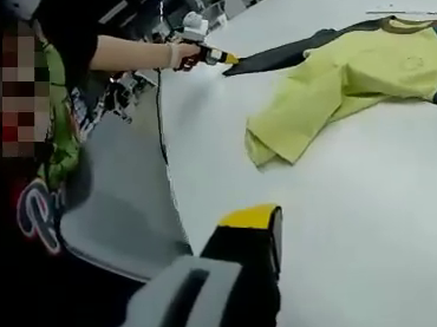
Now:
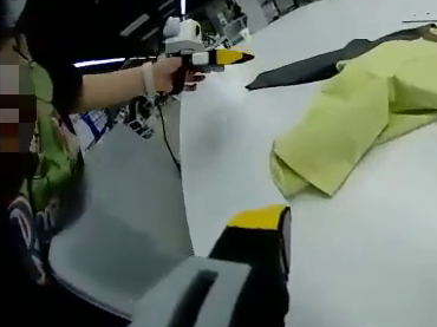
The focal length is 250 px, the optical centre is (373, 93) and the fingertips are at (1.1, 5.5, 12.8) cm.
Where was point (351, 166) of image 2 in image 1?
[309, 139]
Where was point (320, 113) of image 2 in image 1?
[286, 97]
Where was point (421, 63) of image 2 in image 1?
[375, 53]
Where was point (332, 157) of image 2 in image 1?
[294, 132]
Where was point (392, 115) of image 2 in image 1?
[345, 97]
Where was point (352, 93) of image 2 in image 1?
[313, 79]
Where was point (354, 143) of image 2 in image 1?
[312, 121]
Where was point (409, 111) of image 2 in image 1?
[358, 94]
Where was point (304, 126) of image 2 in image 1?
[272, 109]
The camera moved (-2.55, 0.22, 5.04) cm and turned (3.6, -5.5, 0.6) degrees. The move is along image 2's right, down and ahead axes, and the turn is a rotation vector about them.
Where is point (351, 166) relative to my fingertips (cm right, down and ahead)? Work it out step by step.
Same point in image 1: (309, 139)
Lens distortion: too large to triangulate
Estimated depth ~ 23.1 cm
Right of the camera ~ -2.1 cm
Down from the camera ~ 6.9 cm
From the fingertips = (right, down, depth) - fingertips = (-2.1, 6.9, 23.1) - (1.1, 5.5, 12.8) = (-3.2, 1.4, 10.3) cm
If I closed now, would that point be between the fingertips? no
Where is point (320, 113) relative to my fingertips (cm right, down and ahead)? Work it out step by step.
Same point in image 1: (286, 97)
Lens distortion: small
Without the rotation = (286, 97) rotated by (-3.6, 5.5, -0.6) degrees = (312, 113)
Parallax in x = 312 - 320 = -8 px, too small to triangulate
Estimated depth ~ 26.4 cm
Right of the camera = (x - centre x) * depth / focal length = (320 - 373) * 26.4 / 250 = -5.6 cm
Down from the camera = (y - centre y) * depth / focal length = (113 - 93) * 26.4 / 250 = 2.1 cm
From the fingertips = (right, down, depth) - fingertips = (-5.6, 2.1, 26.4) - (1.1, 5.5, 12.8) = (-6.7, -3.4, 13.6) cm
If I closed now, would that point be between the fingertips? no
